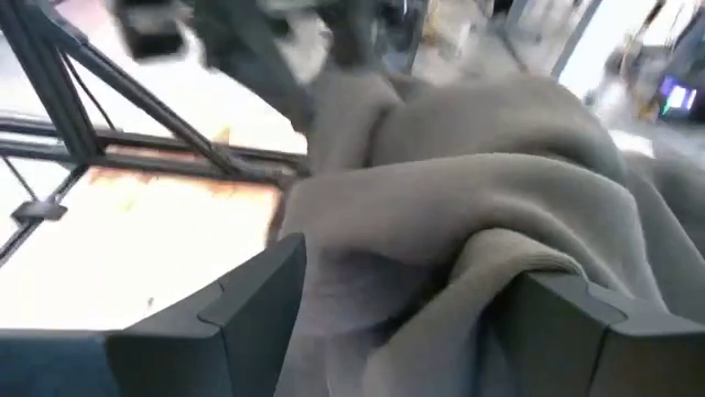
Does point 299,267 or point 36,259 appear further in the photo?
point 36,259

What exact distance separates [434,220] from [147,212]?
0.50 meters

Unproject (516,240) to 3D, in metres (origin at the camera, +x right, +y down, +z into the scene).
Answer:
(0.039, 0.010, 0.084)

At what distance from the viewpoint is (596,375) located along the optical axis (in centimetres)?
6.0

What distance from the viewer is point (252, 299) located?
0.236ft

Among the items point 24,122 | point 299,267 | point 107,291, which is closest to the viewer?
point 299,267

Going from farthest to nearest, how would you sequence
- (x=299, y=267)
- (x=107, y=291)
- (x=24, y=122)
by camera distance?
1. (x=24, y=122)
2. (x=107, y=291)
3. (x=299, y=267)

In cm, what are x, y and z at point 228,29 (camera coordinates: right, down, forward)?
(-6.7, -9.3, 19.4)

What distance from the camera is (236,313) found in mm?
65

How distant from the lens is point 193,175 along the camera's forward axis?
55.3 centimetres

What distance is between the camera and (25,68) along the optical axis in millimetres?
418

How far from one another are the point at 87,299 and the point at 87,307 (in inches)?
0.40

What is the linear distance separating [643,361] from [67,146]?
64.3 centimetres

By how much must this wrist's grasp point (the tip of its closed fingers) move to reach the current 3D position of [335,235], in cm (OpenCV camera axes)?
(-1.6, -0.7, 0.3)

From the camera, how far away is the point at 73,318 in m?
0.38

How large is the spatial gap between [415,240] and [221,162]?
484mm

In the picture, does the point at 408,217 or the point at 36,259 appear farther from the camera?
the point at 36,259

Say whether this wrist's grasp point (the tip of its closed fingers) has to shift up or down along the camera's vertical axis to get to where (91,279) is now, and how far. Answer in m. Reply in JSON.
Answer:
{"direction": "down", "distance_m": 0.075}

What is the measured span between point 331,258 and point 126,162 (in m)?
0.55

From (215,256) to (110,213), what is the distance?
167mm

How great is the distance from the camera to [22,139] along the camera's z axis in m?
0.54

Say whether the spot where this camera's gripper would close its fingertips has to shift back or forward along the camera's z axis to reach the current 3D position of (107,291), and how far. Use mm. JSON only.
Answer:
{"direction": "forward", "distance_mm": 299}

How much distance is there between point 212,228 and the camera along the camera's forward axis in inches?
19.21

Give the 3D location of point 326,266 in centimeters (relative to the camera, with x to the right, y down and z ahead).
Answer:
(-0.8, 2.1, 11.5)

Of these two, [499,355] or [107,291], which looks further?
[107,291]

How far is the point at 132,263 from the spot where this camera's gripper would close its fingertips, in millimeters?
436

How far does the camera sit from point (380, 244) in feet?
0.35
